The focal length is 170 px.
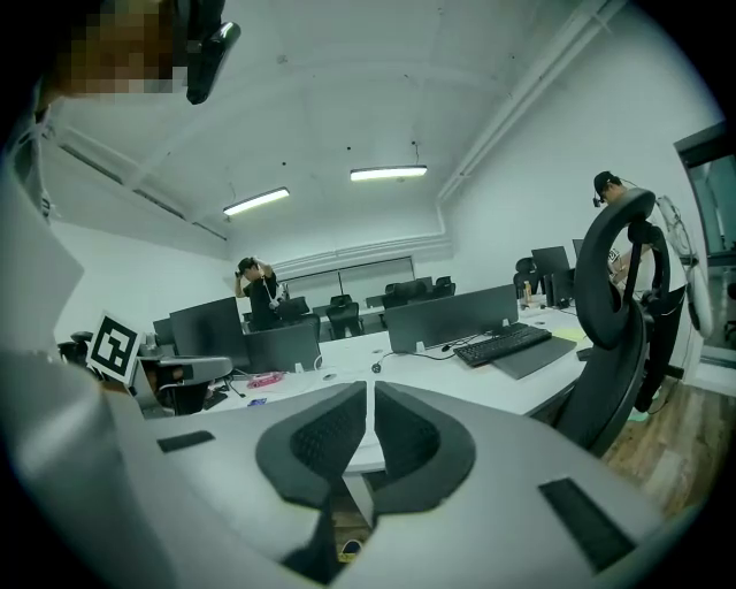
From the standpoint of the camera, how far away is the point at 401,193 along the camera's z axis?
338.5cm

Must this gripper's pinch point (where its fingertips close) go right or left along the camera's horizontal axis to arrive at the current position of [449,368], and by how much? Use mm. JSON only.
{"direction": "right", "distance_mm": 316}

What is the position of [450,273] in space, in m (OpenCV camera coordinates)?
(1.857, -0.517, 3.872)

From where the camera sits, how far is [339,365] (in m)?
0.888

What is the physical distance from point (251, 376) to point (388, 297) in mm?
2559

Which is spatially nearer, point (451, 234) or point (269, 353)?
point (269, 353)

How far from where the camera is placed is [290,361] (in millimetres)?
852

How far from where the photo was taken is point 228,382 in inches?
29.63

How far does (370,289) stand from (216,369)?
12.757 feet

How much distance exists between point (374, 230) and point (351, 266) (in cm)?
102.0

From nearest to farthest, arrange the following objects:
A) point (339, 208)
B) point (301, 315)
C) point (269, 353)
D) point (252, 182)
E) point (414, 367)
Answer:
1. point (414, 367)
2. point (269, 353)
3. point (301, 315)
4. point (252, 182)
5. point (339, 208)

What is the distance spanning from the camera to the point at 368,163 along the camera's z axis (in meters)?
2.642

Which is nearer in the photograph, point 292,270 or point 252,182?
point 252,182

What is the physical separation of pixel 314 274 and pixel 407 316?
3.511m

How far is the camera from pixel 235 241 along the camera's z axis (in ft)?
11.308

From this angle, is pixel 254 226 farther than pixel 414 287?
Yes

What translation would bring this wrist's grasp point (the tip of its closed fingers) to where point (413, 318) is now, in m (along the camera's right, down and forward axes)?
(0.220, 0.062, 0.753)

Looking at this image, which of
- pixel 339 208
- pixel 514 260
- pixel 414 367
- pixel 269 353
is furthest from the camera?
pixel 339 208

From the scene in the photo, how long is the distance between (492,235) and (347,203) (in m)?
2.800

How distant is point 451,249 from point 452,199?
111.3 centimetres

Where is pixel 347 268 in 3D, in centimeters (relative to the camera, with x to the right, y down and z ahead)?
(-54.7, -62.6, 404.8)

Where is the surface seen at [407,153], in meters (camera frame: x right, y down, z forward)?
(0.627, -2.435, 2.480)

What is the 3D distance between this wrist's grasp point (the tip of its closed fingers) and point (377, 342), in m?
1.137

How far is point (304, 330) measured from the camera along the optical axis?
0.852 meters

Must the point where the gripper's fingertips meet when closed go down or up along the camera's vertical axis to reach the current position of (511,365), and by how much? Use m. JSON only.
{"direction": "down", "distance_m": 0.192}

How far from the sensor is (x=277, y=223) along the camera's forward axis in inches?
133.67

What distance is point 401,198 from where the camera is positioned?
11.123 feet
